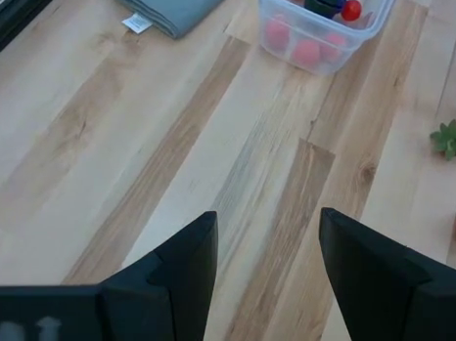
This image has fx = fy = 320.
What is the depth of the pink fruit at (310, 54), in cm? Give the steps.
Physical size ≈ 2.8 cm
Edge pixels: (295, 46), (319, 59)
Apparent size = √((319 - 295)² + (59 - 46)²) = 27 px
Depth = focal length × physical size / apparent size = 320 × 2.8 / 27 = 33.2 cm
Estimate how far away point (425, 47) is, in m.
0.39
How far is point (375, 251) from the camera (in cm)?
7.2
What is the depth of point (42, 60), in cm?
32.6
